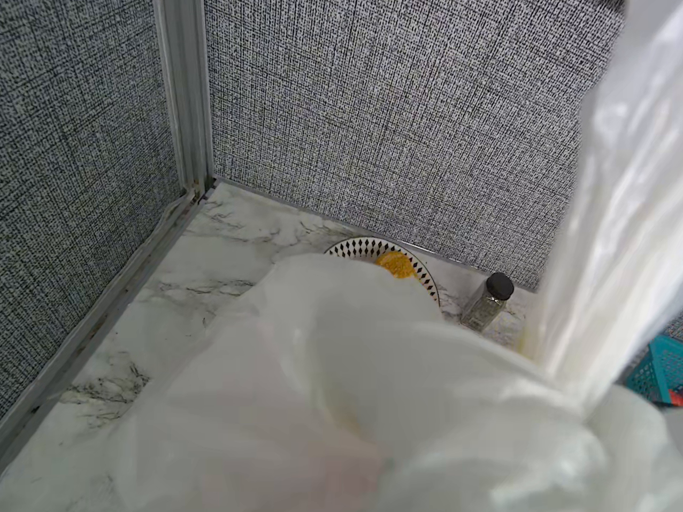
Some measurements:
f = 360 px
(1) Taking depth into account, what's the distance between the point at (32, 3) and the point at (219, 0)? Measure in cm.
Solution: 21.6 cm
(2) Quick one: depth of the point at (449, 227)? Measure in cm.
Solution: 66.2 cm
(3) What is the depth value of the point at (219, 0)? Measure in cm.
Solution: 51.9 cm
(4) Measure how far the point at (449, 227) and the point at (103, 387) are from each other. Measure in cm.
Solution: 54.5 cm
(5) Depth to the point at (78, 447), please. Measure in cm.
Solution: 41.6 cm
(6) Range to the point at (296, 214)? Measure in cm.
Solution: 66.8 cm
(7) Report the point-to-point distance between the point at (78, 447) and the point at (296, 214). Measure in cm.
Solution: 40.0 cm
(8) In this picture, how far from the camera is the point at (32, 3)? Measure in cm.
Solution: 37.0 cm
